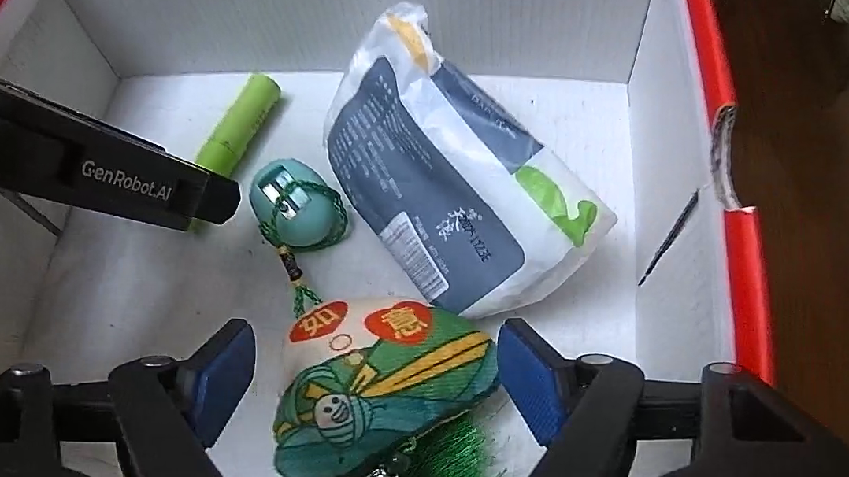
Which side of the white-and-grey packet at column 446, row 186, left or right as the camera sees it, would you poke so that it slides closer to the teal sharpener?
right

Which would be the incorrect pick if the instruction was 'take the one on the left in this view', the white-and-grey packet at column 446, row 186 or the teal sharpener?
the white-and-grey packet

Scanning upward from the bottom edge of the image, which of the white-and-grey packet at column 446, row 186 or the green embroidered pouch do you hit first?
the green embroidered pouch

